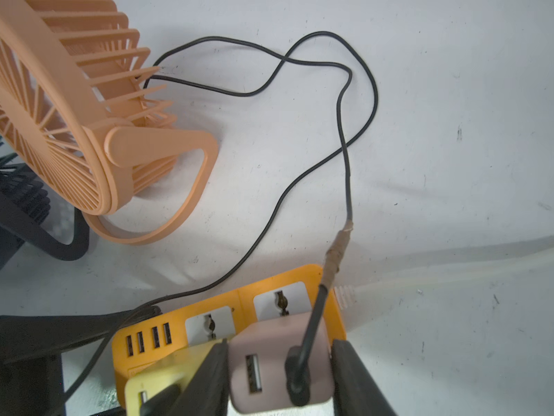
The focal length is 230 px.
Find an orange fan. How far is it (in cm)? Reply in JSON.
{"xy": [36, 97], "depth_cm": 11.7}
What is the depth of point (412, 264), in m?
0.17
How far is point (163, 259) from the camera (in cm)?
21.1
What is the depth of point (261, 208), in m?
0.20
